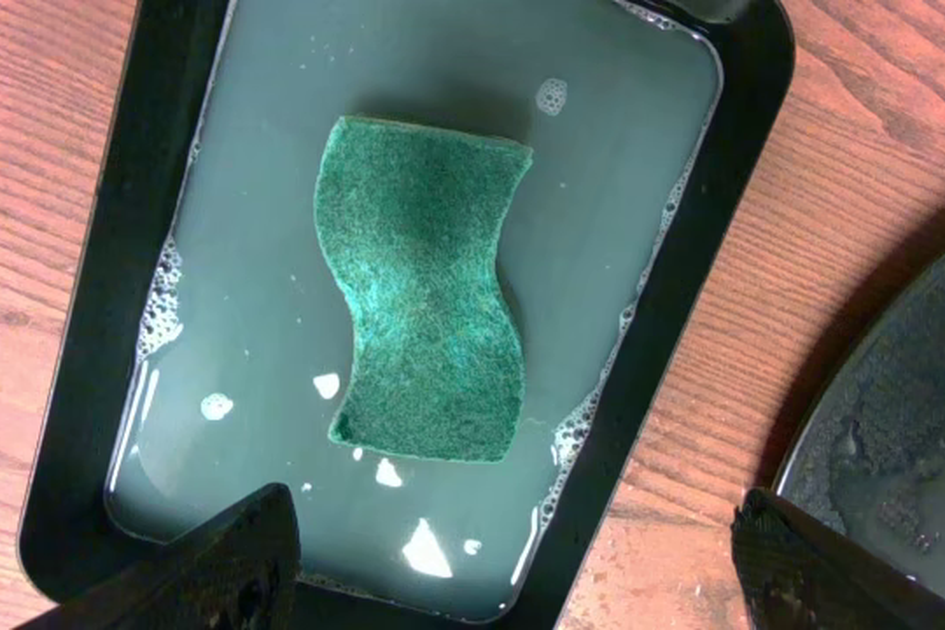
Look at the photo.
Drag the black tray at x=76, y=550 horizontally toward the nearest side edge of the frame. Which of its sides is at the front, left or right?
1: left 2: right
1
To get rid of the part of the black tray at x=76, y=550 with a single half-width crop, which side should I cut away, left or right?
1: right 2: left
2
